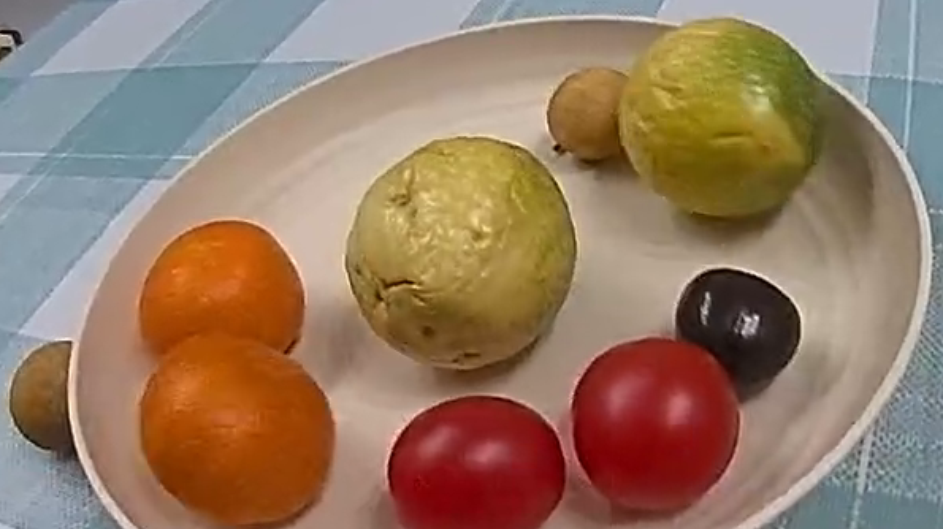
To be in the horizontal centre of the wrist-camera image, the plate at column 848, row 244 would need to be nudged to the left.
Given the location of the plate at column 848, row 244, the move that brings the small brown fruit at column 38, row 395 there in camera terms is 0.20 m to the right, 0.04 m up and 0.00 m back.
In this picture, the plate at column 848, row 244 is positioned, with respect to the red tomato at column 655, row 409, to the right.
